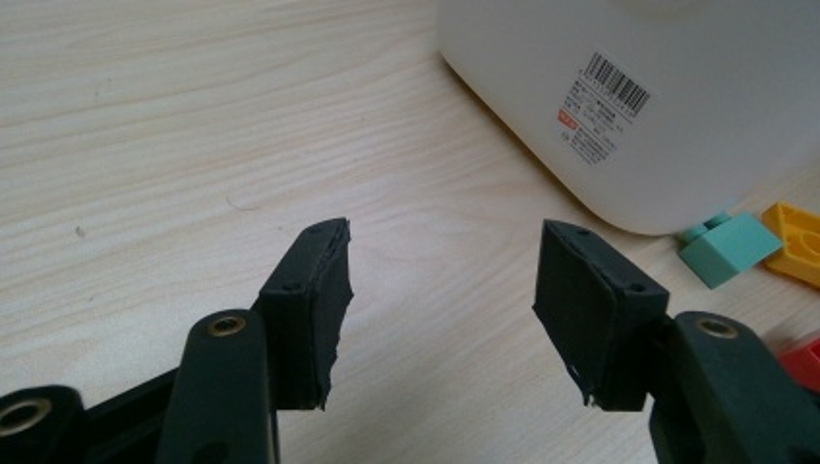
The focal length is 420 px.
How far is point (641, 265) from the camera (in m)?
0.17
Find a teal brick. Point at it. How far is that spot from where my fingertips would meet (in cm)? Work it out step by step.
Where the fingertips would meet: pixel (445, 260), depth ≈ 11.4 cm
Teal brick: pixel (730, 250), depth ≈ 16.4 cm
Ahead = object depth - fingertip depth = 16.4 - 11.4 = 5.0 cm
Right of the fingertips ≈ 11.7 cm
Down from the fingertips ≈ 0.0 cm
Total distance = √(ahead² + right² + down²) = √(5.0² + 11.7² + 0.0²) = 12.7 cm
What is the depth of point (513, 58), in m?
0.17
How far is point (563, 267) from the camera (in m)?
0.09
